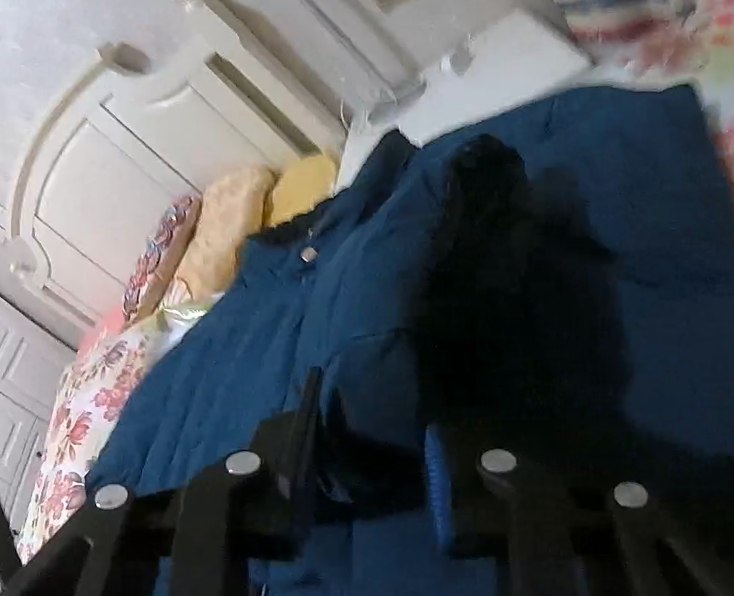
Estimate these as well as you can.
<question>What's the 3D distance the point at 368,510 to the point at 702,68? Report lengths in meters. Digits only.</question>
<answer>0.322</answer>
<question>Depth of the point at 23,156 from the viewer? Report lengths in meters. Digits only.</question>
<answer>1.067</answer>
<question>Is the point at 569,113 nearer the camera than the point at 273,77, or is it the reverse?</question>
<answer>point at 569,113</answer>
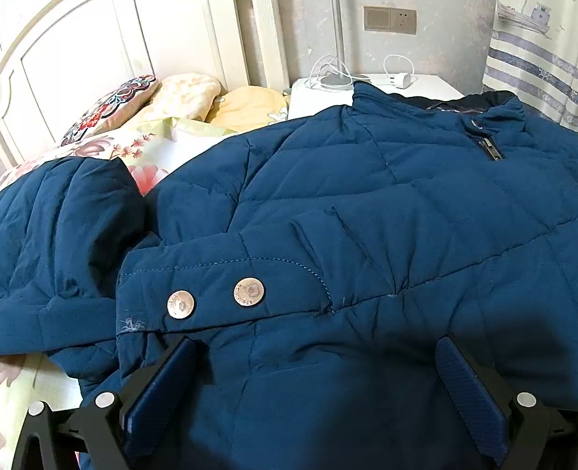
<question>What's the 3D distance the point at 373,244 to the point at 262,57? Report lengths in meters. Digits only.</question>
<answer>0.875</answer>
<question>Depth of the point at 331,203 from the viewer? Report lengths in meters. Digits only.</question>
<answer>0.155</answer>
<question>Is the point at 278,167 nearer the camera than the point at 262,57, or is it the reverse?</question>
<answer>point at 278,167</answer>
